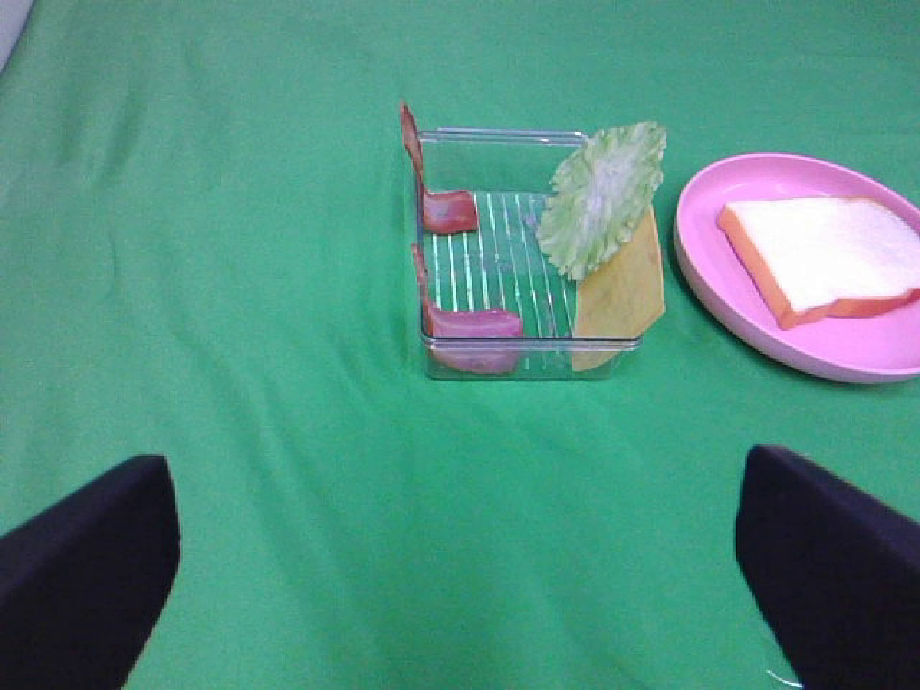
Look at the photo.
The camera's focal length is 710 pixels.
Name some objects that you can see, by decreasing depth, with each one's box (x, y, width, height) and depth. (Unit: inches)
1. red toy food piece: [400, 102, 79, 132]; 20.7 in
2. bread slice: [717, 197, 203, 132]; 19.7 in
3. green lettuce leaf: [536, 122, 130, 158]; 19.1 in
4. pink plate: [674, 154, 246, 230]; 19.1 in

